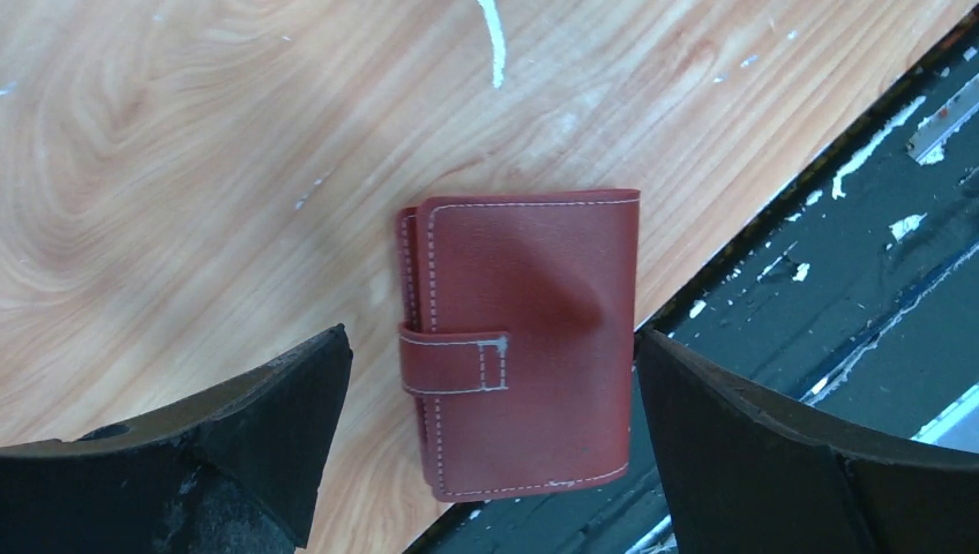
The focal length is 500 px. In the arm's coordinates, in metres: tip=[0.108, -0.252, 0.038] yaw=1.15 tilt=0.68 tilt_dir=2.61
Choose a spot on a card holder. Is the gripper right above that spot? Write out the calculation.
Card holder: pixel (525, 335)
Spot straight below the gripper: (493, 337)
Gap right in the image ≈ 0.010 m
Gap up in the image ≈ 0.000 m
Image right, in the arm's axes = (cos(yaw), sin(yaw)) = (cos(1.15), sin(1.15)) = (0.408, 0.913)
Image up, in the arm's axes = (-sin(yaw), cos(yaw)) = (-0.913, 0.408)
Move = gap right × image right + gap up × image up = 0.010 × (0.408, 0.913) + 0.000 × (-0.913, 0.408) = (0.004, 0.009) m
Goal = tip + move = (0.108, -0.252) + (0.004, 0.009) = (0.112, -0.243) m
Length of the move = √(0.004² + 0.009²) = 0.010 m
Lined up (within 0.02 m)? 0.010 < 0.02, so yes
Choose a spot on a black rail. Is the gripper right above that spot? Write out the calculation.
Black rail: pixel (830, 300)
Spot straight below the gripper: (493, 337)
Gap right in the image ≈ 0.135 m
Gap up in the image ≈ 0.002 m
Image right, in the arm's axes = (cos(yaw), sin(yaw)) = (cos(1.15), sin(1.15)) = (0.408, 0.913)
Image up, in the arm's axes = (-sin(yaw), cos(yaw)) = (-0.913, 0.408)
Move = gap right × image right + gap up × image up = 0.135 × (0.408, 0.913) + 0.002 × (-0.913, 0.408) = (0.053, 0.124) m
Goal = tip + move = (0.108, -0.252) + (0.053, 0.124) = (0.161, -0.128) m
Length of the move = √(0.053² + 0.124²) = 0.135 m
Lined up (within 0.02 m)? 0.135 ≥ 0.02, so no
